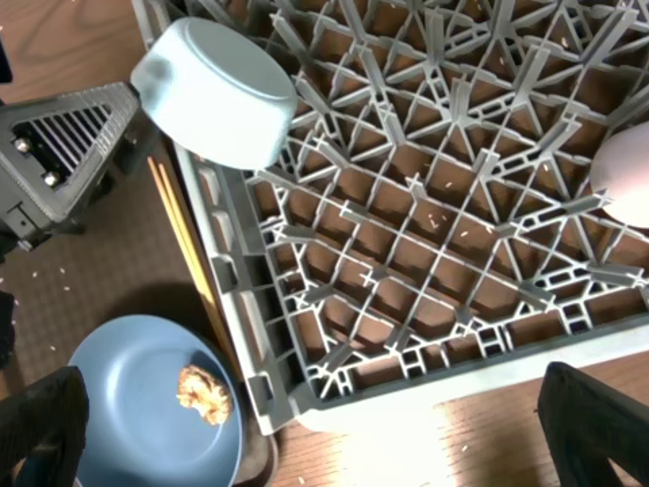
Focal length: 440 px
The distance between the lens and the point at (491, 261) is 356 mm.
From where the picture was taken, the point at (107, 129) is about 227 mm away.
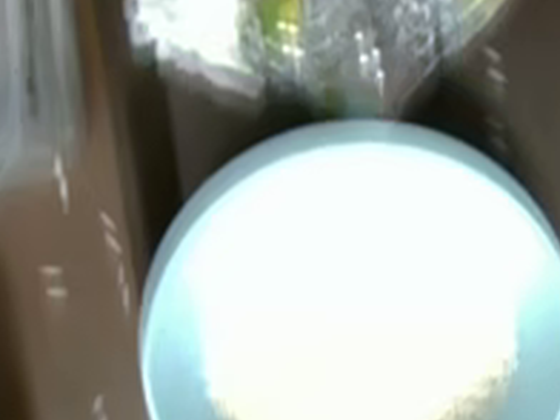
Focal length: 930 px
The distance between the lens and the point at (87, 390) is 310 mm.
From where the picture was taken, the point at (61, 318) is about 311 mm away.
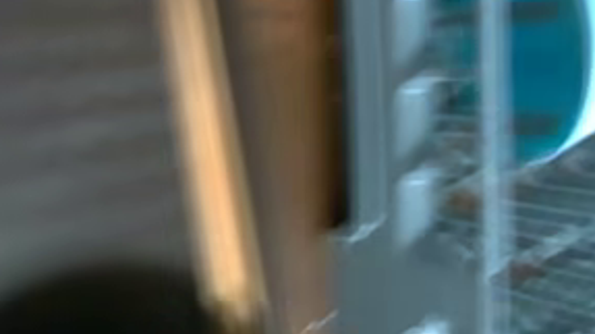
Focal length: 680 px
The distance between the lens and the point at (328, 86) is 332 mm.
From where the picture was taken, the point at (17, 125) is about 244 mm away.
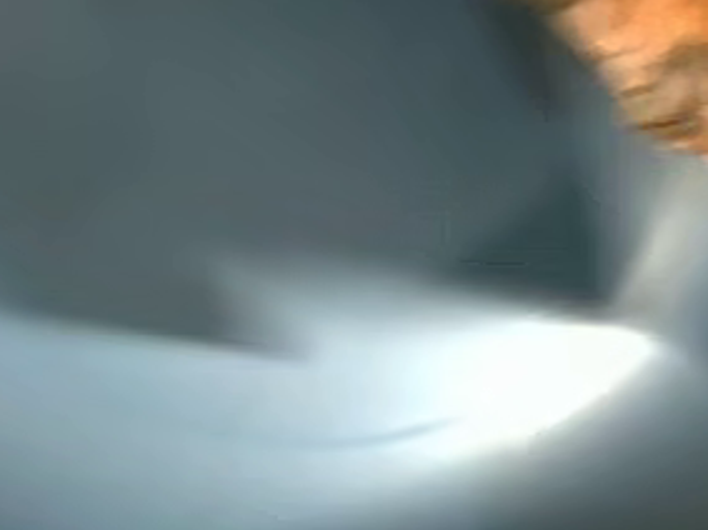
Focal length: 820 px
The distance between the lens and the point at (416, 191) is 117 mm.
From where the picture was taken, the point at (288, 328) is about 127 mm away.
